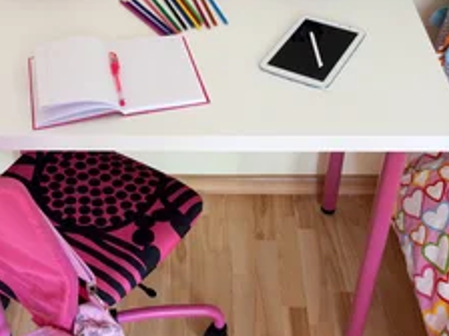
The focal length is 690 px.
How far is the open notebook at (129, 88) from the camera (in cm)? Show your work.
Edge pixels: (29, 87), (196, 62)
Actual size: about 29.1 cm
Size in the image = sqrt((196 - 29)^2 + (87 - 62)^2) = 169 px
Depth = focal length * actual size / size in the image = 690 * 29.1 / 169 = 118.8 cm
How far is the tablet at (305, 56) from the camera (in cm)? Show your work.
Edge pixels: (260, 67), (363, 34)
Actual size: about 19.7 cm
Size in the image = sqrt((363 - 260)^2 + (67 - 34)^2) = 108 px
Depth = focal length * actual size / size in the image = 690 * 19.7 / 108 = 125.9 cm
